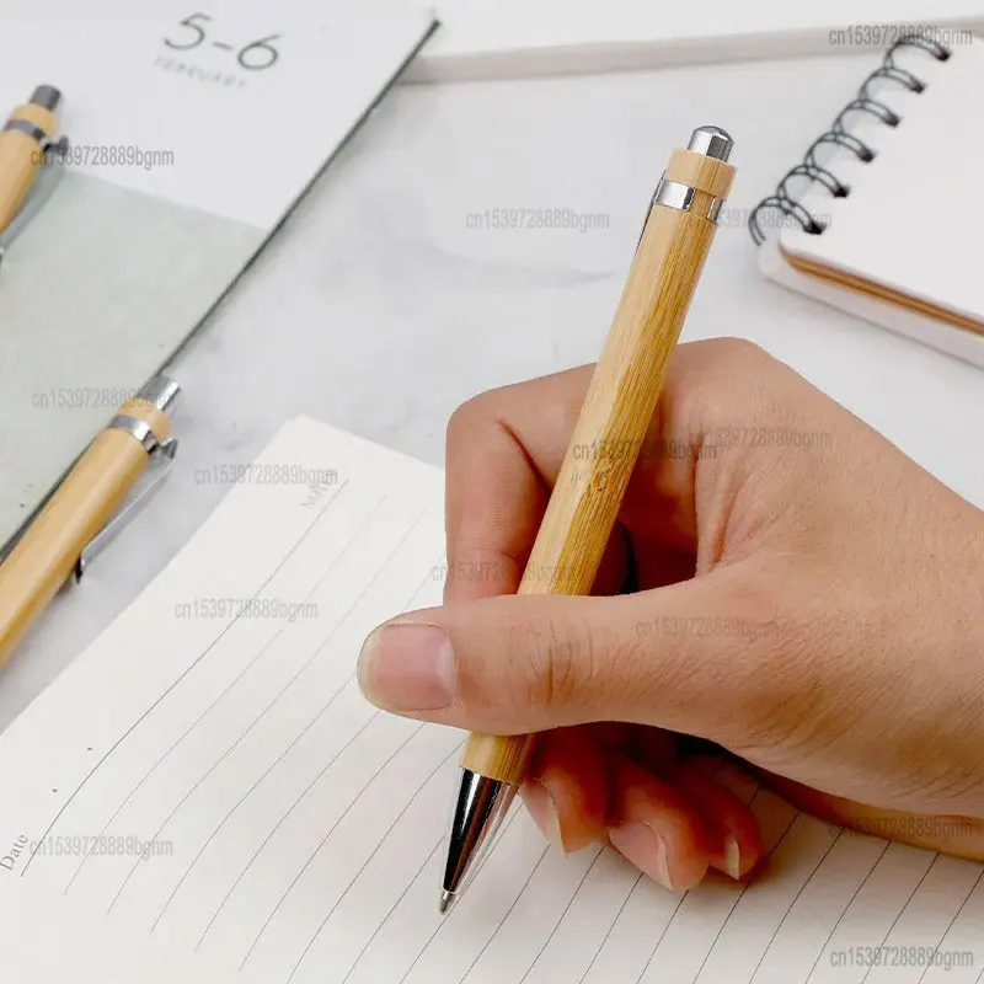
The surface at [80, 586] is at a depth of 12.9 inches.
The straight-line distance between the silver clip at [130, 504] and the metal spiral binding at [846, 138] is 6.6 inches.
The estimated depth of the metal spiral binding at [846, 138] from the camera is 15.0 inches.
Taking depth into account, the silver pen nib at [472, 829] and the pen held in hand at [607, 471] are 2.3 inches apart.
